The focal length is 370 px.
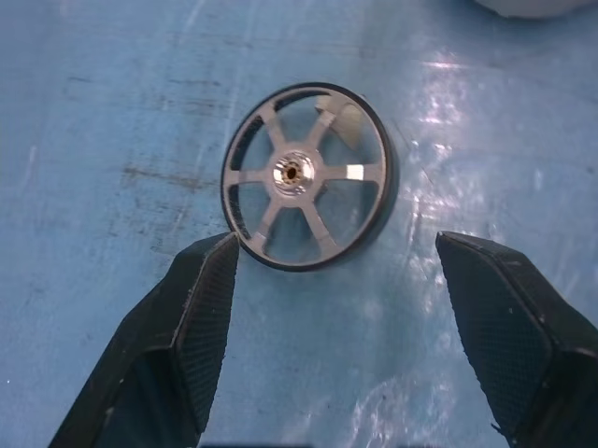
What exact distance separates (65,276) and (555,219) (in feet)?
0.83

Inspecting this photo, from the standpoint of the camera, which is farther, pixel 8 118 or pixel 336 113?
pixel 8 118

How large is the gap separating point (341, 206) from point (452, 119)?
0.223 ft

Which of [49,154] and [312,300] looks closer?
[312,300]

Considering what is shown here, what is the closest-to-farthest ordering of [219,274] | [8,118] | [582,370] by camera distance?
[582,370], [219,274], [8,118]

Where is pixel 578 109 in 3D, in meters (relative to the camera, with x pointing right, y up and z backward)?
(0.127, 0.053, -0.166)

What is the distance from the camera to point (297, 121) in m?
0.19

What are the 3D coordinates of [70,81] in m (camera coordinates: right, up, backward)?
(-0.138, 0.087, -0.218)

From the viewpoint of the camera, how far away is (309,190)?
0.561ft

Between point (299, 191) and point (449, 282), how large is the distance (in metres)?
0.09

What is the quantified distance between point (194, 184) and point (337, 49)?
0.339 feet

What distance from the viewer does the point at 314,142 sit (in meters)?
0.18

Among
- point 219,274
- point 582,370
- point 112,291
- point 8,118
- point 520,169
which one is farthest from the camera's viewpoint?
point 8,118

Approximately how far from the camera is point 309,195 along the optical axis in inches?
6.73

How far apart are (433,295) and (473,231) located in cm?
3.5

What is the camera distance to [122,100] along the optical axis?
0.692 feet

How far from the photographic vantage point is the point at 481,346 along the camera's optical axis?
7.6 centimetres

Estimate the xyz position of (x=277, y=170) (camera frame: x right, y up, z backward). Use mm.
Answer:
(-11, 26, -175)

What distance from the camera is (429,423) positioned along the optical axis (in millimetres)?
165

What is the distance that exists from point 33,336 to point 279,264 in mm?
152

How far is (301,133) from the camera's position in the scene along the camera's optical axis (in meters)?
0.19

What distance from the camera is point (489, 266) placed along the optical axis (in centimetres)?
7.7
